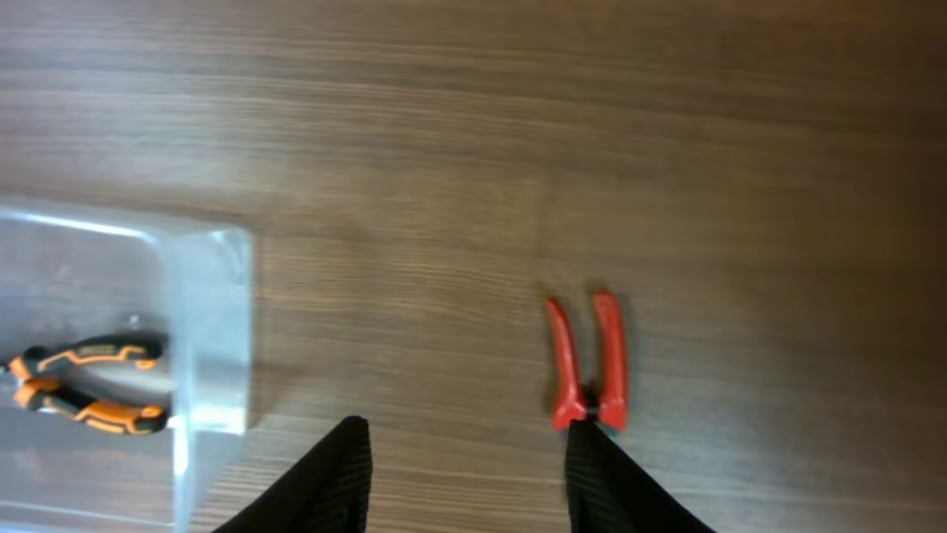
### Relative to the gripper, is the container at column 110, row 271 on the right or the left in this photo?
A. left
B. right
A

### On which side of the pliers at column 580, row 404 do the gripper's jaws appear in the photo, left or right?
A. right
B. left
B

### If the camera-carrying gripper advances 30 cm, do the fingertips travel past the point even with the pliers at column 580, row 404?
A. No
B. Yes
B

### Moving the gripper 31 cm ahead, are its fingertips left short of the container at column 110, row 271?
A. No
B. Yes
A

